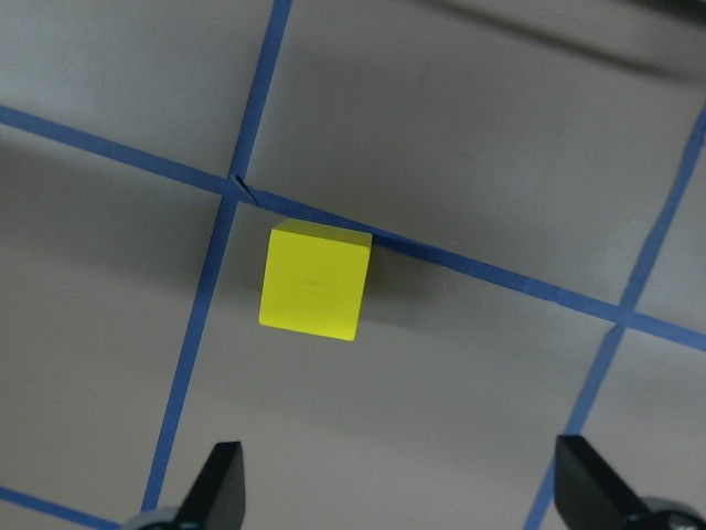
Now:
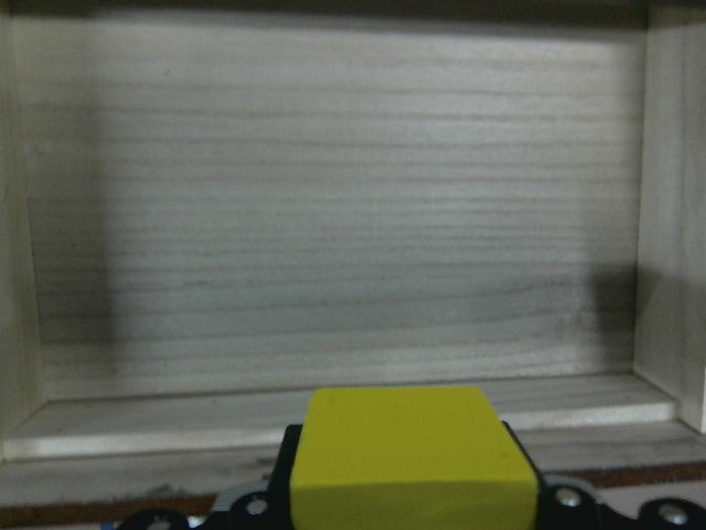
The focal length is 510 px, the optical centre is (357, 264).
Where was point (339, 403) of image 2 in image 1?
moved
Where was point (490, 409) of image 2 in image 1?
moved
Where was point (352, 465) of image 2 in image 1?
moved
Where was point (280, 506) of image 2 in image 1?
on the gripper
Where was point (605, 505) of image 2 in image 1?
on the gripper
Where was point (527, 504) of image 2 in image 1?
on the gripper
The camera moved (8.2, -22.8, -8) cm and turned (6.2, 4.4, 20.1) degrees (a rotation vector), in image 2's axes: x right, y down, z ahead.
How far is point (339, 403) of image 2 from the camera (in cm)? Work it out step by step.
Match in image 1: it moved, so can't triangulate
Depth ≈ 13.4 cm
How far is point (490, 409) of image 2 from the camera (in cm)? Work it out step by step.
Match in image 1: it moved, so can't triangulate
Depth ≈ 13.0 cm
